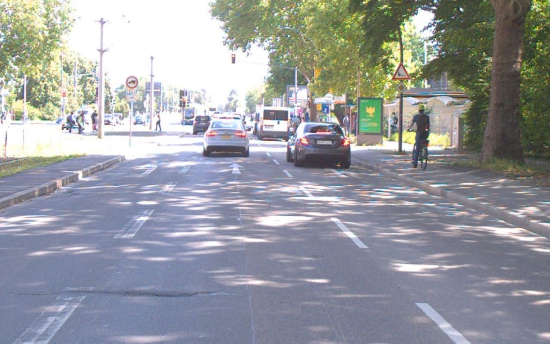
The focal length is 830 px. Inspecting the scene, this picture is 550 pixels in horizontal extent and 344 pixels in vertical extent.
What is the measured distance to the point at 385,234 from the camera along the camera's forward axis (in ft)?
39.3

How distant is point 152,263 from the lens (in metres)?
8.91

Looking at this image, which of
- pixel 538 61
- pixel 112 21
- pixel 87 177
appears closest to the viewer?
pixel 87 177

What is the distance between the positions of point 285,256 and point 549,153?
2142cm

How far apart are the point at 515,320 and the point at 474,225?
642 cm

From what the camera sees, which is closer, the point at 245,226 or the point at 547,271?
the point at 547,271

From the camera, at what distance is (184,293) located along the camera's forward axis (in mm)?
7437

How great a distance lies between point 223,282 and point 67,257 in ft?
7.35

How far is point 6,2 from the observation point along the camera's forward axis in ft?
232

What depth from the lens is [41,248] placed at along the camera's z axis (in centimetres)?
980

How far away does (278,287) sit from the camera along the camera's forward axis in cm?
782

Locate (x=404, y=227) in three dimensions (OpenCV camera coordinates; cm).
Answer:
(191, 78, 1255)

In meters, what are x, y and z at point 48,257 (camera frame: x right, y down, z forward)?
(-2.49, 0.90, 9.16)

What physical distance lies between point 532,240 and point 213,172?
13.2 metres

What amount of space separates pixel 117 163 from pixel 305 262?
20.2m

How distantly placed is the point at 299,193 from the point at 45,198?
17.0ft

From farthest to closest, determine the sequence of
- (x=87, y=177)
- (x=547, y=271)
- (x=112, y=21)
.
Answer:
(x=112, y=21) → (x=87, y=177) → (x=547, y=271)

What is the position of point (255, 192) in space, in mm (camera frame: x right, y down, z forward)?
(-421, 410, 17388)

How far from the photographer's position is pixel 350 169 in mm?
27139

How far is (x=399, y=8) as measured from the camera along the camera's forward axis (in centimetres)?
3527

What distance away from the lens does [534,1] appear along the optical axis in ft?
85.9

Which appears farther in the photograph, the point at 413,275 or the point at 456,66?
the point at 456,66

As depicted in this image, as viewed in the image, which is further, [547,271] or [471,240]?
[471,240]
